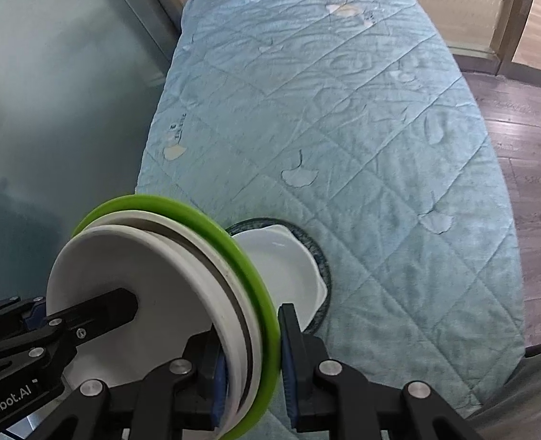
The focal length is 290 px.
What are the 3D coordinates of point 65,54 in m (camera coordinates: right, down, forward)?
(-0.599, -0.504, 0.603)

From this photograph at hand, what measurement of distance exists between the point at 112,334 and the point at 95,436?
9.6cm

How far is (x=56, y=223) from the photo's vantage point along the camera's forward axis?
2.280 ft

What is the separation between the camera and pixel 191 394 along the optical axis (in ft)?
0.219

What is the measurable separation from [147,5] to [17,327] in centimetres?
101.1

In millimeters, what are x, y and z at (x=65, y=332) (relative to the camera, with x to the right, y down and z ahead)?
(-86, 47, 94)

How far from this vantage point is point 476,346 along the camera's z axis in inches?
10.34

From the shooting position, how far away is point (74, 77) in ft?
2.182

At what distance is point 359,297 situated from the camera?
1.056ft

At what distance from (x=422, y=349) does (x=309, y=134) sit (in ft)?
1.052

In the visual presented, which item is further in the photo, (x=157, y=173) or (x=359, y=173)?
(x=157, y=173)

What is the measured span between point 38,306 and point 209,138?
37.8 centimetres

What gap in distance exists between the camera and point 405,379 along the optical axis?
275 mm

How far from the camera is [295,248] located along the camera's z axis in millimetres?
341

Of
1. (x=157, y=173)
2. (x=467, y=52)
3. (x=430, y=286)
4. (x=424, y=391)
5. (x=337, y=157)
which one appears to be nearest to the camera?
(x=424, y=391)

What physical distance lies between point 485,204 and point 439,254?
0.342ft

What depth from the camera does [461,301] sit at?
28.8 centimetres

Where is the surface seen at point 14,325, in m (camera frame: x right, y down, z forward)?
(-0.135, 0.054, 0.102)

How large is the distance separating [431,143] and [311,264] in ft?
0.803

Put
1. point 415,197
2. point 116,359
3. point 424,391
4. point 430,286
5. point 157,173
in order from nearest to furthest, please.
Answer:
point 424,391, point 116,359, point 430,286, point 415,197, point 157,173

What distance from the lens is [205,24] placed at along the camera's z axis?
1.896ft

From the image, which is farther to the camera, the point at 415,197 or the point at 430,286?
the point at 415,197
